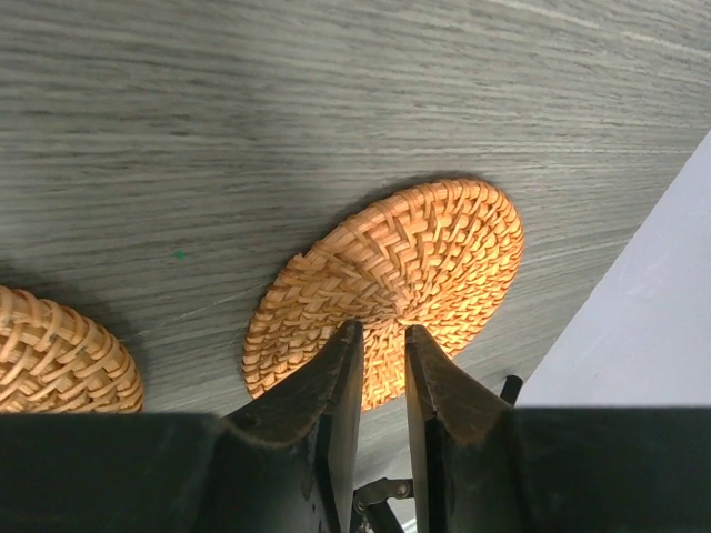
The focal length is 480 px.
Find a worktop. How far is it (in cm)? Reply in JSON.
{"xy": [258, 100], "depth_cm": 9.2}
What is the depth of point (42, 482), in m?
0.030
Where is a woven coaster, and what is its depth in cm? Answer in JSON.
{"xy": [402, 267], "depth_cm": 13.8}
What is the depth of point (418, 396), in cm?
9.1
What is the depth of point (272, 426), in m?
0.070
